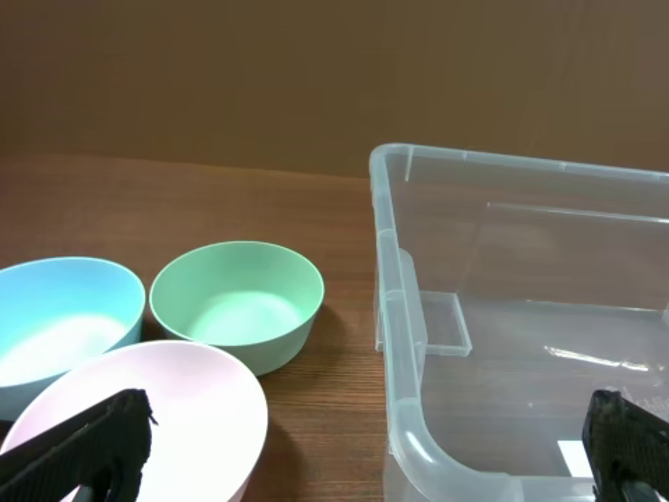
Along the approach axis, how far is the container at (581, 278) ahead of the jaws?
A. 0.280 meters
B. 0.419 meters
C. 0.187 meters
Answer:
A.
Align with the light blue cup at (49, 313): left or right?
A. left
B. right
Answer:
A.
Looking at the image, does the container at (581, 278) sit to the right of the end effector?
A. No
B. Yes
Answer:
B.
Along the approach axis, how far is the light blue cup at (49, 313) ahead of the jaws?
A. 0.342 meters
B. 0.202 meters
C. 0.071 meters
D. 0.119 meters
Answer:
B.
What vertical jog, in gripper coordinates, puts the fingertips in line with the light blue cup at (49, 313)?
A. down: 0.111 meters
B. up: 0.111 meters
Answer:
A.
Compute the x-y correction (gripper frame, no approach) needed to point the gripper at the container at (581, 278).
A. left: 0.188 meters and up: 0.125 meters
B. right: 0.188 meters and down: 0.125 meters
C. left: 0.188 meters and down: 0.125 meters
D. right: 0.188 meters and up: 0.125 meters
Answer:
B.
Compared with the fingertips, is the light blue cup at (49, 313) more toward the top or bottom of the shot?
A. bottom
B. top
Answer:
B.
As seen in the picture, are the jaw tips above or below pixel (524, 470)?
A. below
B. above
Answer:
B.
